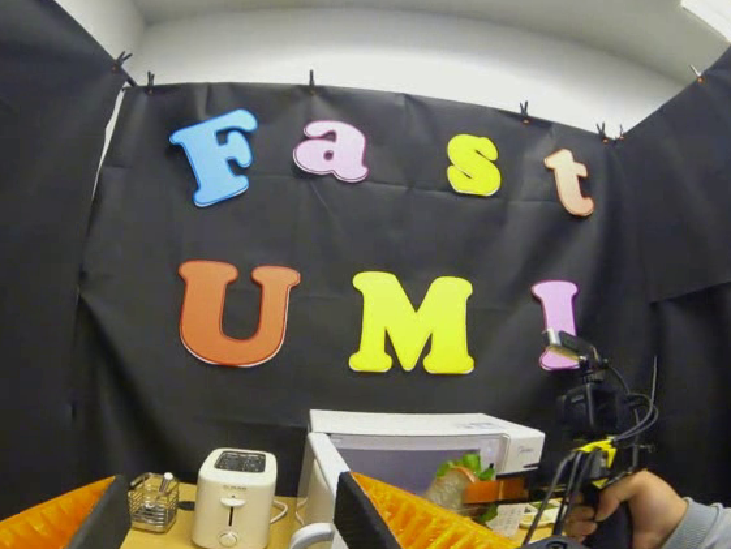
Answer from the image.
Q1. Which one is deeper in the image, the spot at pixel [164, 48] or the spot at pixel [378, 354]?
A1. The spot at pixel [164, 48].

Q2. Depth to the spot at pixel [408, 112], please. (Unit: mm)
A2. 1314 millimetres.

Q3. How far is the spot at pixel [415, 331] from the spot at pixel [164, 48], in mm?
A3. 1927 millimetres.

